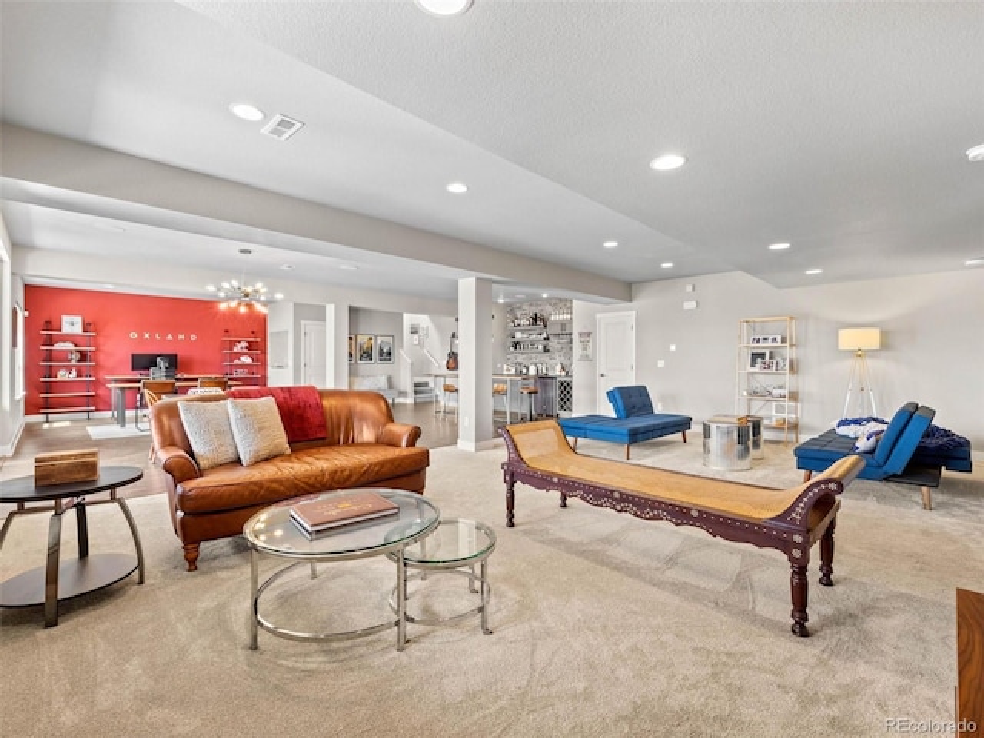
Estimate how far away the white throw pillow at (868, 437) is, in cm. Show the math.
Opposite edges: (876, 422), (859, 454)
True span ≈ 31.6 cm
Apparent span = √((876 - 859)² + (454 - 422)²) = 36 px
Focal length ≈ 470 px
Depth = focal length · true span / apparent span = 470 · 31.6 / 36 = 412.6 cm
